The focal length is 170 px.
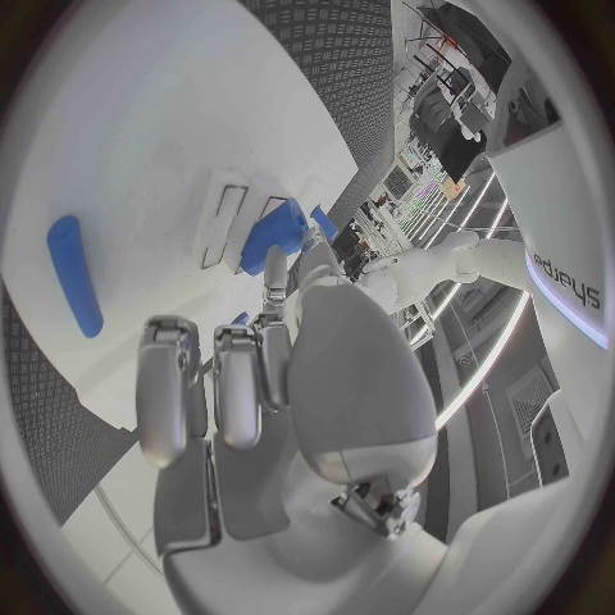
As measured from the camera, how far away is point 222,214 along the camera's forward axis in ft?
0.323

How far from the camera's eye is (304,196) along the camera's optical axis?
188 mm

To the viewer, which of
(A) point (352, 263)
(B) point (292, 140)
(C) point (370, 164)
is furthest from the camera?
(A) point (352, 263)

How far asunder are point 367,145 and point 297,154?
0.187 meters

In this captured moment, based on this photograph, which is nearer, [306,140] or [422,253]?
[306,140]

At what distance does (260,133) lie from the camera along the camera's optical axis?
0.267 feet

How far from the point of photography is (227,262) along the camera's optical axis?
142 millimetres

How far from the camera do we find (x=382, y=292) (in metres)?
0.342

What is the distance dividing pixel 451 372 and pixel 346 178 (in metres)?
3.013

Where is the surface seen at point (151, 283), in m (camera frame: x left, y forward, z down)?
(0.097, 0.087, -0.012)

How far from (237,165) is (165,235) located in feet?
0.174

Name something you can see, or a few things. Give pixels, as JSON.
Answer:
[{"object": "blue bar", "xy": [76, 274]}]

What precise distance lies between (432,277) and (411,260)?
0.071m

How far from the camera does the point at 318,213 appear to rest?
222 millimetres

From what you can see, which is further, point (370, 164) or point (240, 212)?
point (370, 164)

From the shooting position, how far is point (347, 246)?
6.098 ft

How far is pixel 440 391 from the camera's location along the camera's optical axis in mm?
2082

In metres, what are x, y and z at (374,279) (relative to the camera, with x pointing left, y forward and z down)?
(-0.156, 0.347, -0.046)
